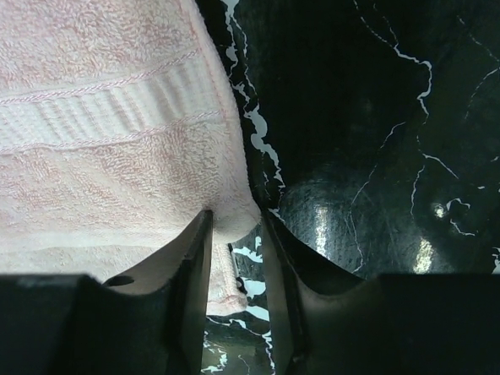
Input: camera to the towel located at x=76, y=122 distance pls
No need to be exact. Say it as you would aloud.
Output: twelve centimetres
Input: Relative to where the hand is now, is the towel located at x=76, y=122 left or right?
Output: left
